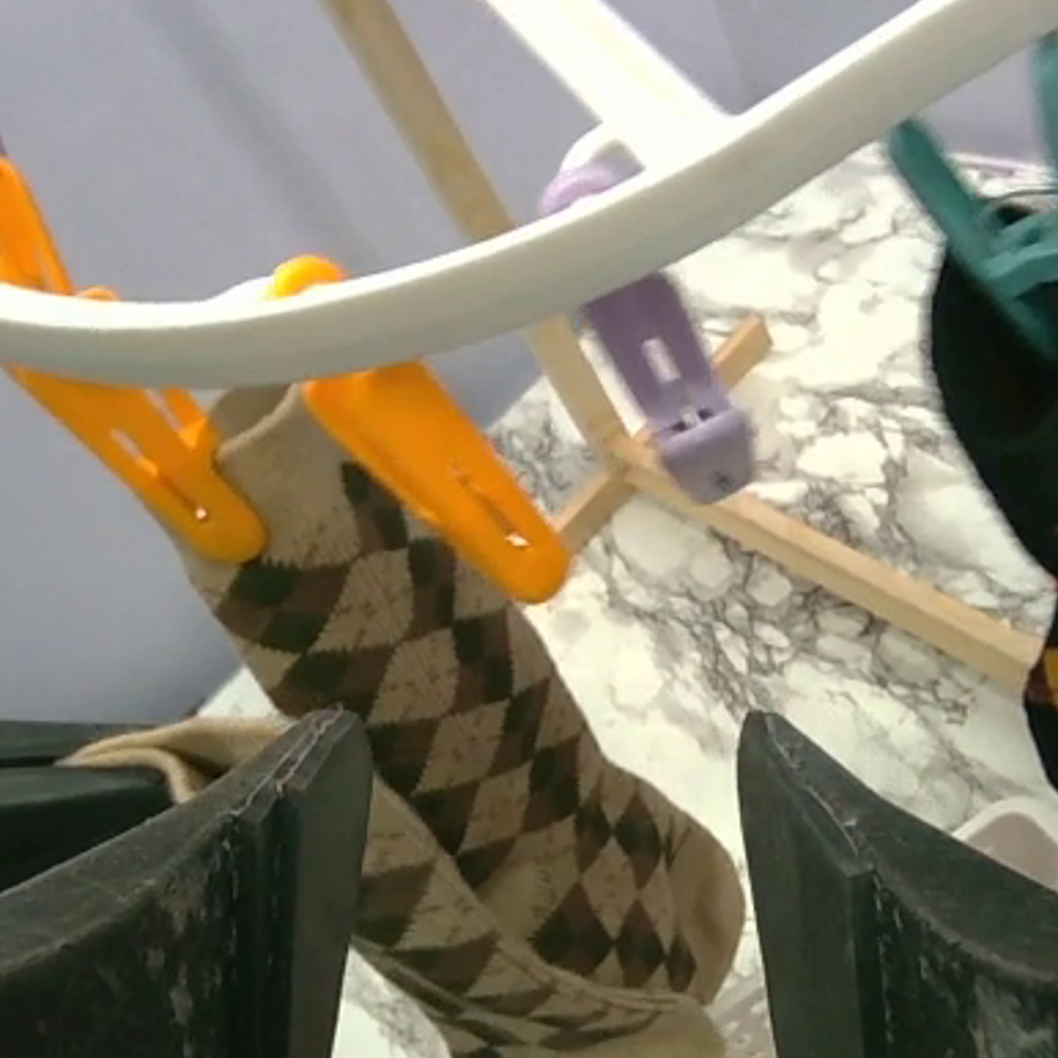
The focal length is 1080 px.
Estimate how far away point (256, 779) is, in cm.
11.5
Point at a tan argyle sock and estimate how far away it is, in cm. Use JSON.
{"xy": [555, 908], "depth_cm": 32.9}
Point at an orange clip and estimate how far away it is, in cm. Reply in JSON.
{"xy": [390, 415], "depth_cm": 17.1}
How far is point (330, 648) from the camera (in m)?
0.245
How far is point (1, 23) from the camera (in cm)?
56.3
